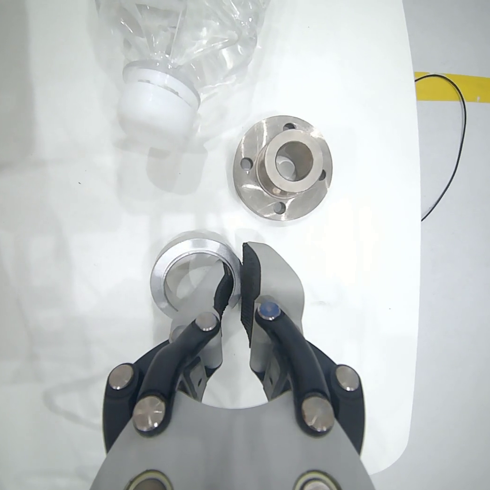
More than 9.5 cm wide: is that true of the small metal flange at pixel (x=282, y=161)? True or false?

false

